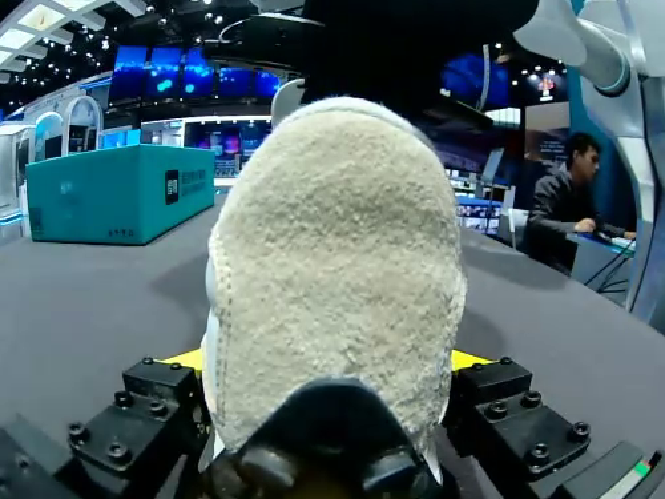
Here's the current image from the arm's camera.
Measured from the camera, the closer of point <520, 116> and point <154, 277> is point <154, 277>.
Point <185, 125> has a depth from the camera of 185.9 inches.
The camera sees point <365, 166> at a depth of 2.2 inches.
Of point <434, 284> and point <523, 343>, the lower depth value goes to point <434, 284>.
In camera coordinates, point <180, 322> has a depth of 7.0 inches.
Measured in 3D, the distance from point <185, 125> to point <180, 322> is 233.6 inches.
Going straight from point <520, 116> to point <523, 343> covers 207.2 inches.
